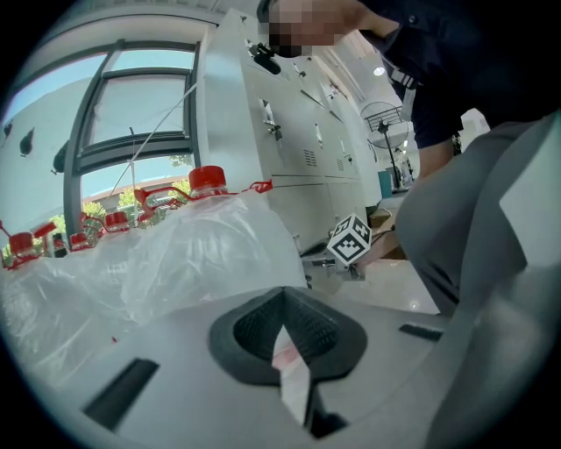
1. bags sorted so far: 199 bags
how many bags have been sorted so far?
199 bags
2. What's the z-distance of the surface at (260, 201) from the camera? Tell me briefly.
Roughly 19.1 centimeters from the viewpoint.
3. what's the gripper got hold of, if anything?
looks like a thin white and reddish strip
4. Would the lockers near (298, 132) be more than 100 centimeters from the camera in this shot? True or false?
false
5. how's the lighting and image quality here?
it's bright daylight with a strong fisheye warp, and it looks a bit soft in places.
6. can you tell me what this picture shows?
a fisheye view of a room with clear plastic bags with red caps by a window, pale cabinets behind, and a person in a dark top leaning over next to a cube with black and white markers.
